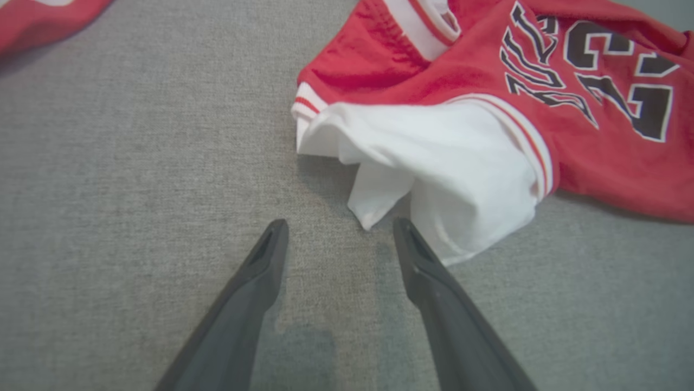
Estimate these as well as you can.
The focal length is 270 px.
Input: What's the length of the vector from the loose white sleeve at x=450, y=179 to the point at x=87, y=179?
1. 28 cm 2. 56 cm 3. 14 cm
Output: 3
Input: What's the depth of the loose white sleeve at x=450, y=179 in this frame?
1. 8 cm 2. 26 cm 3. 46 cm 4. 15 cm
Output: 1
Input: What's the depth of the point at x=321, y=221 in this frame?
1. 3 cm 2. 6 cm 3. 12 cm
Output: 3
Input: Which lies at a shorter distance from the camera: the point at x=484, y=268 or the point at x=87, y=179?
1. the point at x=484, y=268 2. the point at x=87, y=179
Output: 2
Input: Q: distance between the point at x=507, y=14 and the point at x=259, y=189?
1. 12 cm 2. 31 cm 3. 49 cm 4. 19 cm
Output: 4
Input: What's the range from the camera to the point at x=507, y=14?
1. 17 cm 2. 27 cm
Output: 1
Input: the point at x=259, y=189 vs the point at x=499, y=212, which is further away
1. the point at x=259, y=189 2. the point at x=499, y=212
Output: 1
